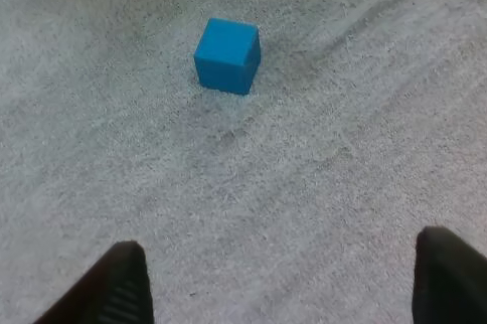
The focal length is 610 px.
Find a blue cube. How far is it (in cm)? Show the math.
Position in the image: (227, 54)
Edge pixels: (220, 91), (234, 22)
Size in the image = sqrt((234 - 220)^2 + (91 - 22)^2) = 70 px
Actual size: about 5.5 cm
Depth = focal length * actual size / size in the image = 610 * 5.5 / 70 = 47.9 cm
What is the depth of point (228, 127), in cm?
46.1
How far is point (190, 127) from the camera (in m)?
0.464
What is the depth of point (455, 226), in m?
0.405
